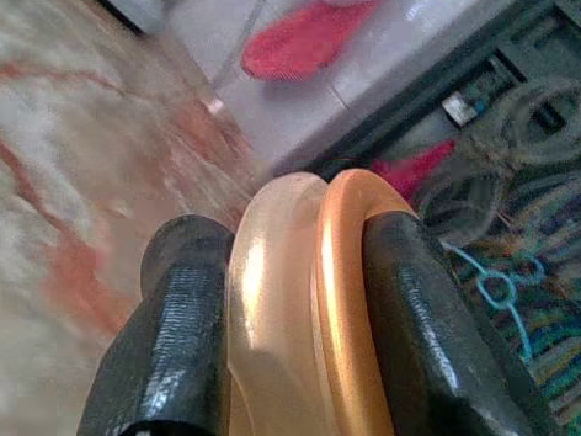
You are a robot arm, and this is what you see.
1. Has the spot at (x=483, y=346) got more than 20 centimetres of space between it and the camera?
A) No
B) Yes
A
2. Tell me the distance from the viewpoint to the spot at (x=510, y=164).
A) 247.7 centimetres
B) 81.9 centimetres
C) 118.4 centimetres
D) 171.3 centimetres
B
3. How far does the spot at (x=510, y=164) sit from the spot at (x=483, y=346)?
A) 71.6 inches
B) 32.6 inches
B
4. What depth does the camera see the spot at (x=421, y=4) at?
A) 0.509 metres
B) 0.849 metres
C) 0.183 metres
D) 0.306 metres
B
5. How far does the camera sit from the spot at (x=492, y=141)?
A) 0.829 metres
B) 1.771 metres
A
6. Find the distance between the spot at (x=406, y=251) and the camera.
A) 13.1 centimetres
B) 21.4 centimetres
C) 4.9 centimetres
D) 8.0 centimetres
D
